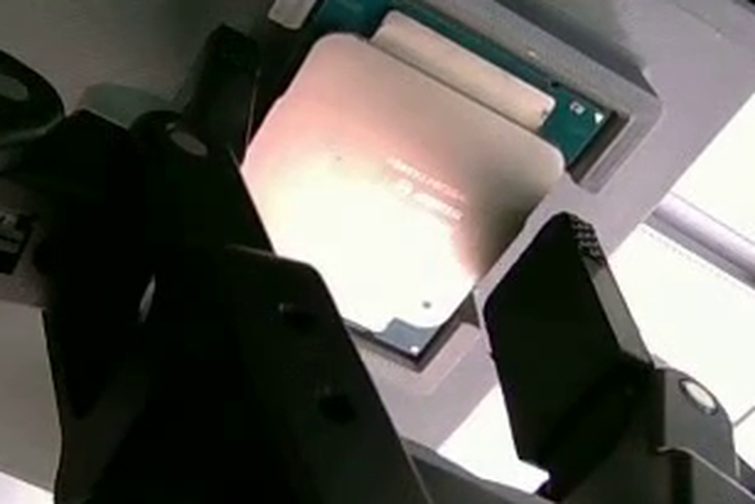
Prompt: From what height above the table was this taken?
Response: about 0.141 metres

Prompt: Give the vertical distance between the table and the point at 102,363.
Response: about 0.063 metres

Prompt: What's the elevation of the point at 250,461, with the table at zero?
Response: about 0.089 metres

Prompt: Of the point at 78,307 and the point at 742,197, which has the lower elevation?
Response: the point at 742,197

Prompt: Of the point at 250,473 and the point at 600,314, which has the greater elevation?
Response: the point at 250,473

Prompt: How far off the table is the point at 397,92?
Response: about 0.016 metres

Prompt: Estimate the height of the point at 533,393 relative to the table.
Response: about 0.043 metres

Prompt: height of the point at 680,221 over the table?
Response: about 0.000 metres

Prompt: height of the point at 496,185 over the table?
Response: about 0.016 metres

